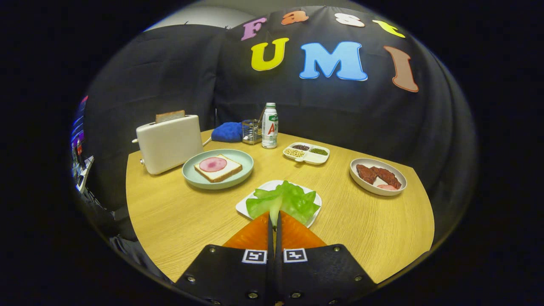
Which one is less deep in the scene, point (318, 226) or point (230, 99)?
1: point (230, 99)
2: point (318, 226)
2

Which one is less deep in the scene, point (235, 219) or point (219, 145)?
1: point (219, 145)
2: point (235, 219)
2

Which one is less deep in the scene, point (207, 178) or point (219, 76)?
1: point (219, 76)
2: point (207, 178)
2

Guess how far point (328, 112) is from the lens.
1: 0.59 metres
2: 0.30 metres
1

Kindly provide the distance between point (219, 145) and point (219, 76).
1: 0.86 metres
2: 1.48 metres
1

